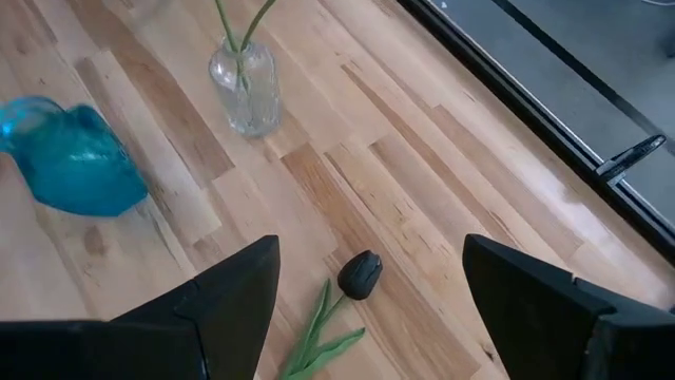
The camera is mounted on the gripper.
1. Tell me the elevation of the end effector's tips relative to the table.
24.1cm
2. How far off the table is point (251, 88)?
7.7cm
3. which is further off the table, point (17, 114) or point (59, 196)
point (17, 114)
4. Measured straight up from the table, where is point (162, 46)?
0.0cm
